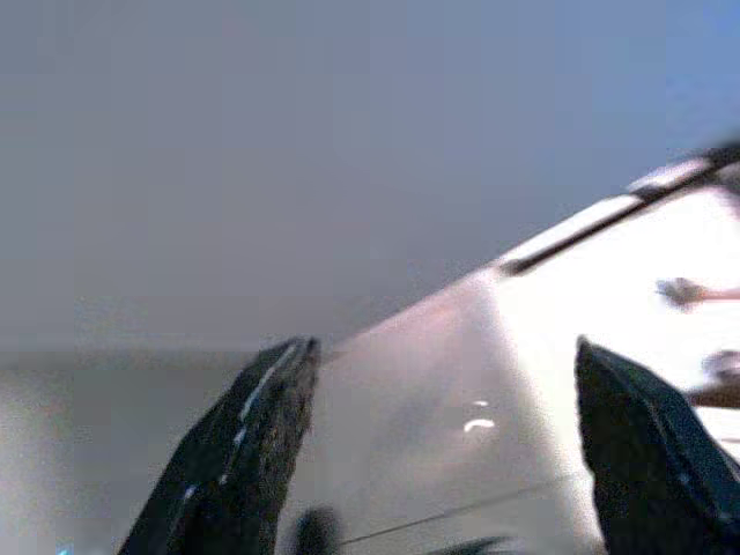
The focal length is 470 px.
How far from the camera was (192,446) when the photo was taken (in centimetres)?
7.4

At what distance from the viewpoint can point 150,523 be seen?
0.211 feet

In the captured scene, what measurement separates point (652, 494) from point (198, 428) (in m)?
0.07

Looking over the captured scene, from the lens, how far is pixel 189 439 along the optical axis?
76mm

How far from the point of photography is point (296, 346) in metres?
0.10

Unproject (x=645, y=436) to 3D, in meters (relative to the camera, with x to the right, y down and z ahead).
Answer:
(0.045, 0.027, 0.078)

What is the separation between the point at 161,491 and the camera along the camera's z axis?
0.223 feet

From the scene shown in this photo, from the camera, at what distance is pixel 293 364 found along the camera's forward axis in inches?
3.85

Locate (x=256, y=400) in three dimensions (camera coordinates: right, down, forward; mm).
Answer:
(-21, 22, 82)

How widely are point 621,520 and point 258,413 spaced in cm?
6.8

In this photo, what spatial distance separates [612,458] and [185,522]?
7.5 centimetres

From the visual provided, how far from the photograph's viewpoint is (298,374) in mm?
101

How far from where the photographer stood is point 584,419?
0.333 ft

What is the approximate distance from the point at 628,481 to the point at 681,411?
0.62 inches

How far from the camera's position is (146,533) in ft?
0.21

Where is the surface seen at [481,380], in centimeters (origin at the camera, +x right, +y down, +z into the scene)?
(19.6, 19.3, 87.4)
